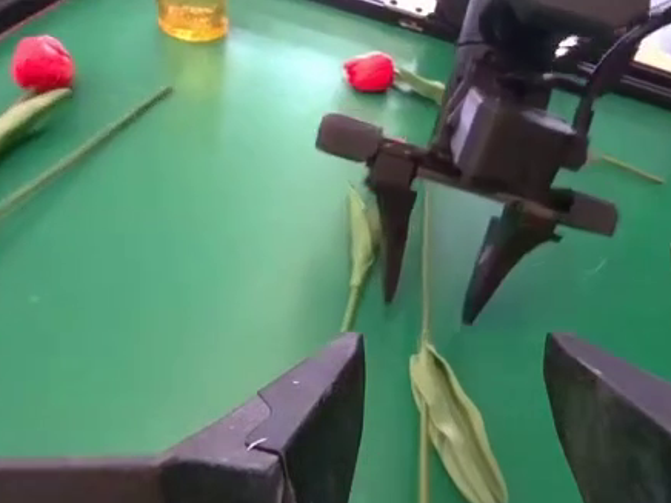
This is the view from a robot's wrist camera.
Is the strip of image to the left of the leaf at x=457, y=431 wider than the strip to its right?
Yes

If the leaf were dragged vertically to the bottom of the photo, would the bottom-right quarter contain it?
Yes

